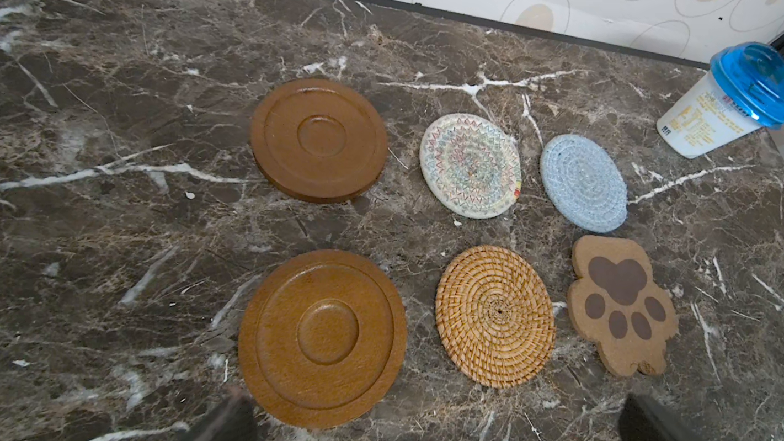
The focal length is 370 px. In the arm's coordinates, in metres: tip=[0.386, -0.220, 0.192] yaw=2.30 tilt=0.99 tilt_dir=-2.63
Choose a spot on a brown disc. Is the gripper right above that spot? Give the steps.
Brown disc: pixel (324, 323)
Where the gripper would land: (352, 420)
Gap right in the image ≈ -0.024 m
Gap up in the image ≈ 0.056 m
Image right, in the arm's axes = (cos(yaw), sin(yaw)) = (cos(2.30), sin(2.30)) = (-0.666, 0.746)
Image up, in the arm's axes = (-sin(yaw), cos(yaw)) = (-0.746, -0.666)
Move = gap right × image right + gap up × image up = -0.024 × (-0.666, 0.746) + 0.056 × (-0.746, -0.666) = (-0.026, -0.055) m
Goal = tip + move = (0.386, -0.220) + (-0.026, -0.055) = (0.360, -0.275) m
Distance to move = √((-0.026)² + (-0.055)²) = 0.061 m
Lined up (within 0.02 m)? 0.061 ≥ 0.02, so no
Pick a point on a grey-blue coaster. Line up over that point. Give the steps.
Grey-blue coaster: pixel (585, 185)
Where the gripper would land: (352, 420)
Gap right in the image ≈ 0.219 m
Gap up in the image ≈ 0.200 m
Image right, in the arm's axes = (cos(yaw), sin(yaw)) = (cos(2.30), sin(2.30)) = (-0.666, 0.746)
Image up, in the arm's axes = (-sin(yaw), cos(yaw)) = (-0.746, -0.666)
Move = gap right × image right + gap up × image up = 0.219 × (-0.666, 0.746) + 0.200 × (-0.746, -0.666) = (-0.295, 0.030) m
Goal = tip + move = (0.386, -0.220) + (-0.295, 0.030) = (0.091, -0.190) m
Distance to move = √((-0.295)² + 0.030²) = 0.297 m
Lined up before moving (within 0.02 m)? 0.297 ≥ 0.02, so no
